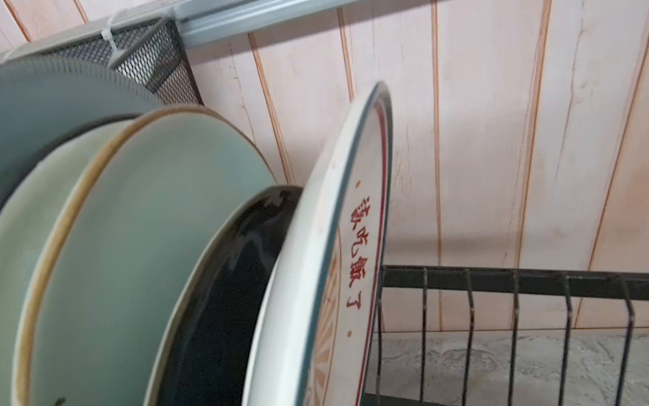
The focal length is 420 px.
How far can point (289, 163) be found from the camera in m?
0.429

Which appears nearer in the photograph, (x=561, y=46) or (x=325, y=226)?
(x=325, y=226)

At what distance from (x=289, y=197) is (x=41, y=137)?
0.301ft

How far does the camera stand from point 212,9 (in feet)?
1.028

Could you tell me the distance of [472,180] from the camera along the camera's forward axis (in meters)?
0.421

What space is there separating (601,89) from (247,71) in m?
0.281

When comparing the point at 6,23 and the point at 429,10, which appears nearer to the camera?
the point at 429,10

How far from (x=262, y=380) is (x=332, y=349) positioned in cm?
7.2

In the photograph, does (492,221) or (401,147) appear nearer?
(401,147)

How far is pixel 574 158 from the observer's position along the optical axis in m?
0.402

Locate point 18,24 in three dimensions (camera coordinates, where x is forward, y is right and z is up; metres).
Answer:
(0.373, -0.276, 0.149)

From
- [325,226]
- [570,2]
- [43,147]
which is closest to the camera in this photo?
[325,226]

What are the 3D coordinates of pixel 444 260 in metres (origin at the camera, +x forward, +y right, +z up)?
(0.473, 0.127, -0.062)

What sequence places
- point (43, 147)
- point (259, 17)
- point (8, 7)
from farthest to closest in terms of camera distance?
point (8, 7) → point (259, 17) → point (43, 147)

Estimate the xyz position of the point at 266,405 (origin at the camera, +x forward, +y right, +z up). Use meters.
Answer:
(0.075, -0.011, -0.036)

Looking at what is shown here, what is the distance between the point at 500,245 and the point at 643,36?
0.190 m

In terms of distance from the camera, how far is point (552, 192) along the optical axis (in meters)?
0.419

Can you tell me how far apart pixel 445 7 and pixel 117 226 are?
0.305 meters

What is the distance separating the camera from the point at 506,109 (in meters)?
0.384

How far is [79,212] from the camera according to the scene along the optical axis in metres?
0.106

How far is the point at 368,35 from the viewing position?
1.188 feet

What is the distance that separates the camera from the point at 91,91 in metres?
0.168

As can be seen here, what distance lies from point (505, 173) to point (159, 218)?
355 millimetres
